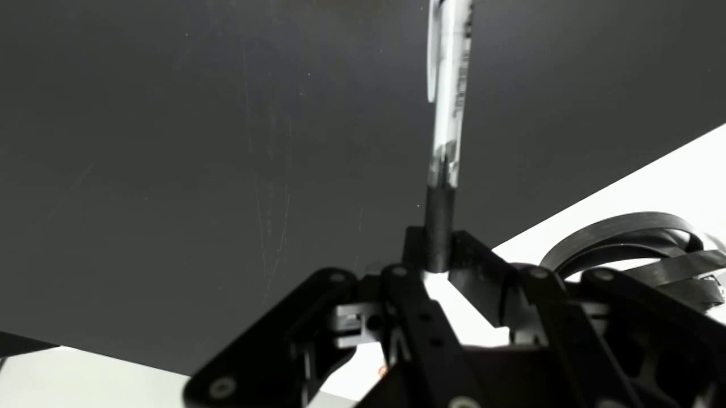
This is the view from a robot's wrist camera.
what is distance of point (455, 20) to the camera roughly 13.1 cm
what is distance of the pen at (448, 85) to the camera roughly 13.8 cm
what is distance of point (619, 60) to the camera roughly 33.3 cm
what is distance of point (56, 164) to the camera roughly 37.1 cm
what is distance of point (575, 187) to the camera roughly 43.8 cm
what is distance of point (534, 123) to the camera roughly 37.3 cm
